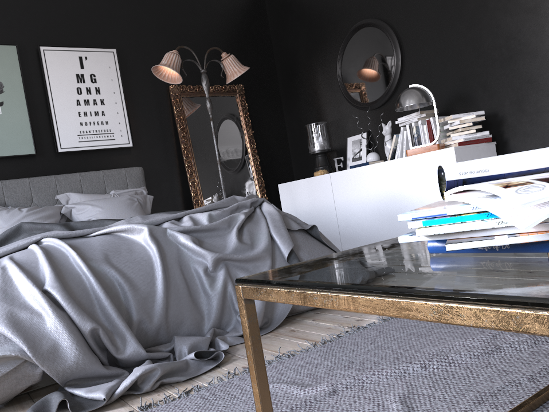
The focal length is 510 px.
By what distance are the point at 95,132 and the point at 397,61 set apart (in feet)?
10.3

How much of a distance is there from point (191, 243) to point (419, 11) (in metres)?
3.37

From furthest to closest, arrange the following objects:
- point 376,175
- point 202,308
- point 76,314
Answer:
point 376,175, point 202,308, point 76,314

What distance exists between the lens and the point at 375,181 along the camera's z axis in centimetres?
464

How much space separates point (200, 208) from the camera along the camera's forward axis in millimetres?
3252

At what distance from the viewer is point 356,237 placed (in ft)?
16.2

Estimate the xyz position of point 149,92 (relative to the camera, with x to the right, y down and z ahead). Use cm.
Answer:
(-139, -126, 568)

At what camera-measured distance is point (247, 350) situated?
924mm

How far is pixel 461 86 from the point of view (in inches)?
178

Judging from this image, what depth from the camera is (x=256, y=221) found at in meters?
3.14

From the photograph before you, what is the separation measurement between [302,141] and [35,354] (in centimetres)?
478

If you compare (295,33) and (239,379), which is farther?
(295,33)

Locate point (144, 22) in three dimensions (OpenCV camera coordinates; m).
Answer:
(-1.45, -2.05, 5.72)

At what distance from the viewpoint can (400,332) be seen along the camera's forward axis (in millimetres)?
2328

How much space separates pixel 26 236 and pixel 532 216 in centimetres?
295

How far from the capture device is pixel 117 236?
281cm

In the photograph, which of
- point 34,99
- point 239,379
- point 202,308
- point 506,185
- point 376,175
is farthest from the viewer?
point 34,99

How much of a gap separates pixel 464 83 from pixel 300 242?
7.90ft

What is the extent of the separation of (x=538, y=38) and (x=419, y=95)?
96cm

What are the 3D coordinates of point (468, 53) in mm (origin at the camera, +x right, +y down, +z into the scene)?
(1680, -1319, 4430)

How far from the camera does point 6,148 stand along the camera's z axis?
478 cm

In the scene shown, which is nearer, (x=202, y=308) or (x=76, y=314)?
(x=76, y=314)

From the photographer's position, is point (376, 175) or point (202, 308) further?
point (376, 175)
